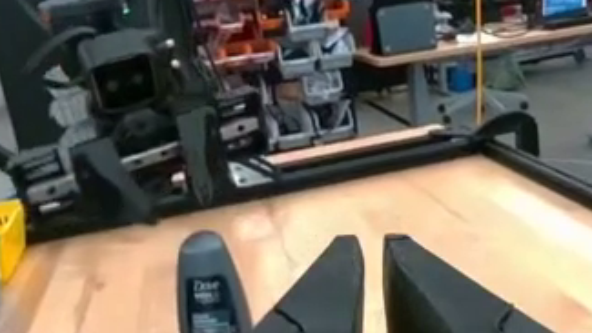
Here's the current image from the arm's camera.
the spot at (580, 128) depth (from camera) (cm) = 353.9
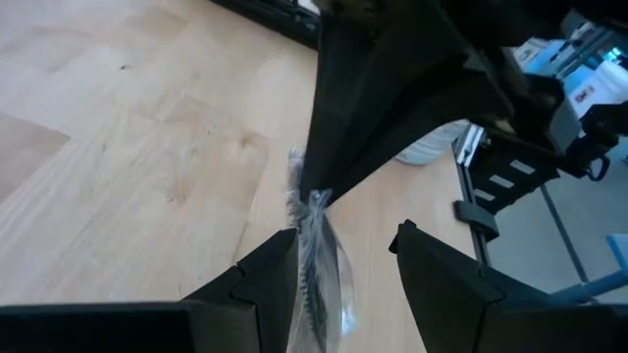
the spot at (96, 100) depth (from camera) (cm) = 25.7
